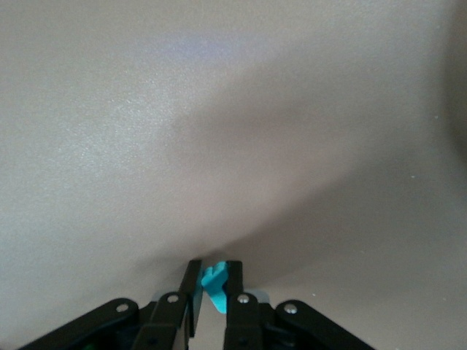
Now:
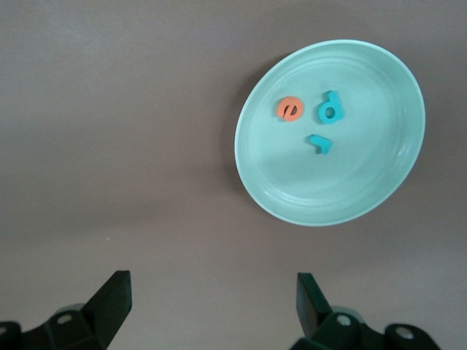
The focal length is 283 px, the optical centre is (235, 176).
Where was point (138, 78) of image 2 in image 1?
[249, 37]
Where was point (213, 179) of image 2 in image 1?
[448, 200]
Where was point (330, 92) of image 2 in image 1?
out of view
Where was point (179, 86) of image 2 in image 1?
[336, 22]
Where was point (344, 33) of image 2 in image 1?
out of view
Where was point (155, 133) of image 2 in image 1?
[308, 141]
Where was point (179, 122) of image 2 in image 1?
[350, 99]
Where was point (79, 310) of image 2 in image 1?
on the gripper
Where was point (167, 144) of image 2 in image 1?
[336, 155]
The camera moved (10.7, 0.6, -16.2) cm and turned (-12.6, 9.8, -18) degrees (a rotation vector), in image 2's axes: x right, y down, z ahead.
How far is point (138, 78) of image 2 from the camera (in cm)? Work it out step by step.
Same point in image 1: (249, 37)
Lens distortion: small
Without the rotation = (249, 37) rotated by (12.6, -9.8, 18) degrees = (259, -43)
Parallax in x = 259 − 138 = 121 px
Pixels from centre = 259 − 235 = 24 px
Depth = (focal length × move right − pixels from centre × move ahead) / parallax = (283 × 10.7 − 24 × (-16.2)) / 121 = (3028.1 − (-388.8)) / 121 = 3416.9 / 121 = 28.2 cm
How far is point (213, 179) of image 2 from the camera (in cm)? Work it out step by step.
Same point in image 1: (448, 200)
Lens distortion: small
Without the rotation = (448, 200) rotated by (12.6, -9.8, 18) degrees = (372, 190)
Parallax in x = 372 − 213 = 159 px
Pixels from centre = 372 − 235 = 137 px
Depth = (focal length × move right − pixels from centre × move ahead) / parallax = (283 × 10.7 − 137 × (-16.2)) / 159 = (3028.1 − (-2219.4)) / 159 = 5247.5 / 159 = 33.0 cm
